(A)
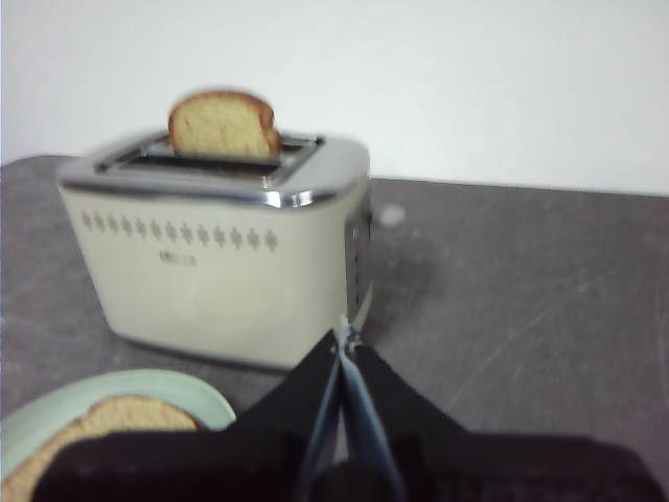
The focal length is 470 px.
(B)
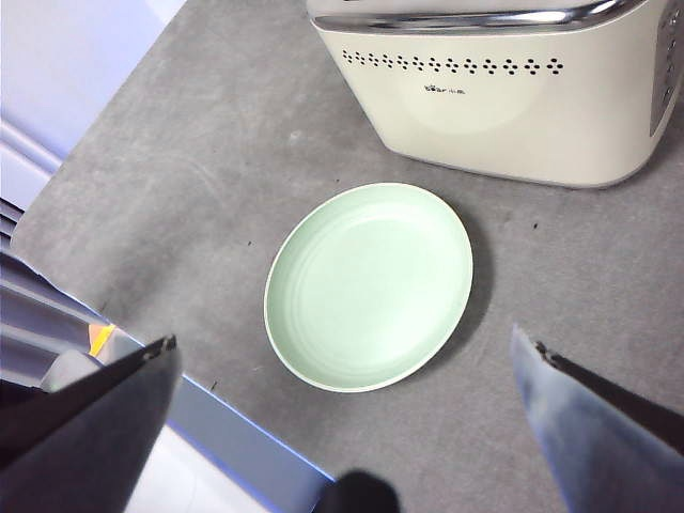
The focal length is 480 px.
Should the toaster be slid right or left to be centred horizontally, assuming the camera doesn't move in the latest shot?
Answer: left
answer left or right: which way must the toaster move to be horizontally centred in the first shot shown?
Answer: right
